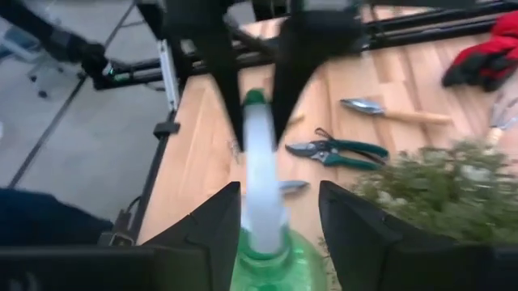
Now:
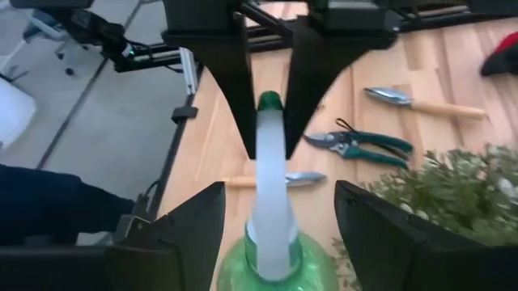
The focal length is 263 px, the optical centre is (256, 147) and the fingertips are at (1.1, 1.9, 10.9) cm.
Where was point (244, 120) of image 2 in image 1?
[233, 113]
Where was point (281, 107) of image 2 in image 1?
[268, 101]
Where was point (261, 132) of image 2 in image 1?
[249, 124]
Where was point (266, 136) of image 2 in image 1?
[254, 127]
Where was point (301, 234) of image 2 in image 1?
[291, 229]
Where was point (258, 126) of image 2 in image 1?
[246, 119]
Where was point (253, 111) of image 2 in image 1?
[240, 107]
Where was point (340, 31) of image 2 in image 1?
[318, 26]
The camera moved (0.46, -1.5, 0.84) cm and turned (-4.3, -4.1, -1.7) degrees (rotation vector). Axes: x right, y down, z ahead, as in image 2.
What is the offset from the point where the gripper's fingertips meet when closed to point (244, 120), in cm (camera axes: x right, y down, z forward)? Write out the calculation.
In image 1: (233, 113)
Lens distortion: small
Without the rotation = (233, 113) rotated by (4.3, 4.1, 1.7) degrees = (253, 92)
Shift in y = 92 - 120 = -28 px
Pixels from centre = 92 - 147 = -55 px
Depth = (focal length * move down - pixels from centre * move ahead) / shift = (263 * (-1.5) - (-55) * 0.84) / (-28) = (-394.5 - (-46.2)) / (-28) = -348.3 / (-28) = 12.4 cm
Right of the camera = (x - centre x) * depth / focal length = (244 - 256) * 12.4 / 263 = -0.6 cm
Down from the camera = (y - centre y) * depth / focal length = (120 - 147) * 12.4 / 263 = -1.3 cm
From the fingertips = (right, down, depth) - fingertips = (-0.6, -1.3, 12.4) - (1.1, 1.9, 10.9) = (-1.7, -3.2, 1.5) cm
Would the fingertips close on that exact spot? no
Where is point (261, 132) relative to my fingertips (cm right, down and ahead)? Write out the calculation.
In image 1: (249, 124)
Lens distortion: small
Without the rotation = (249, 124) rotated by (4.3, 4.1, 1.7) degrees = (269, 104)
Shift in y = 104 - 132 = -28 px
Pixels from centre = 104 - 147 = -43 px
Depth = (focal length * move down - pixels from centre * move ahead) / shift = (263 * (-1.5) - (-43) * 0.84) / (-28) = (-394.5 - (-36.12)) / (-28) = -358.38 / (-28) = 12.8 cm
Right of the camera = (x - centre x) * depth / focal length = (261 - 256) * 12.8 / 263 = 0.2 cm
Down from the camera = (y - centre y) * depth / focal length = (132 - 147) * 12.8 / 263 = -0.7 cm
From the fingertips = (right, down, depth) - fingertips = (0.2, -0.7, 12.8) - (1.1, 1.9, 10.9) = (-0.9, -2.6, 1.9) cm
Would the fingertips close on that exact spot? no
